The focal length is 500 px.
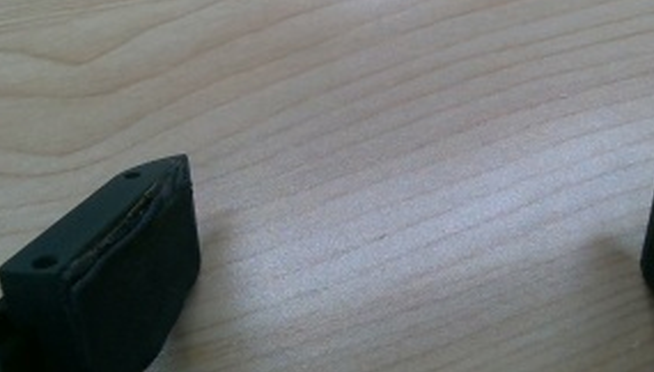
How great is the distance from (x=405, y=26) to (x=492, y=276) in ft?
0.211

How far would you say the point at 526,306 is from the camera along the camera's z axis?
0.306ft

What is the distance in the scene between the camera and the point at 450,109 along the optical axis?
111 mm

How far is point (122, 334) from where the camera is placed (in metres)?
0.068

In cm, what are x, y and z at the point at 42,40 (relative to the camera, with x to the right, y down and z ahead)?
(-7.0, -3.6, 12.9)

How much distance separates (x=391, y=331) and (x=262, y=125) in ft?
0.174

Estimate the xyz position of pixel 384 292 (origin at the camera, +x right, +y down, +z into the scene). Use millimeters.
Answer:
(11, 21, 97)

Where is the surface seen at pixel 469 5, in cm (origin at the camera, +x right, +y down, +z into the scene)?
(3.6, -4.6, 12.3)

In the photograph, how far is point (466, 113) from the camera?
0.111 meters

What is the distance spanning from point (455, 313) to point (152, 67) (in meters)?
0.089

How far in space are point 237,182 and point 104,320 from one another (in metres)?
0.049

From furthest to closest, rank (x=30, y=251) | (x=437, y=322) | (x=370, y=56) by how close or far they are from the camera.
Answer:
(x=370, y=56), (x=437, y=322), (x=30, y=251)

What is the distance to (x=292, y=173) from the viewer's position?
0.108 meters

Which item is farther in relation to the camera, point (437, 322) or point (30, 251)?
point (437, 322)

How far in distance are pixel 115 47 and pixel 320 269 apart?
0.250 ft

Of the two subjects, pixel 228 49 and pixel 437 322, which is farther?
pixel 228 49

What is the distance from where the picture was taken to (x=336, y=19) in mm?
124

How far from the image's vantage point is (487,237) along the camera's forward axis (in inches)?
3.90

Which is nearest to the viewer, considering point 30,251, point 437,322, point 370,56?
point 30,251

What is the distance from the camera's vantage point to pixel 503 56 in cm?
11.6

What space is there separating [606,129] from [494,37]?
0.034 metres

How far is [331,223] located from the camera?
0.339 feet
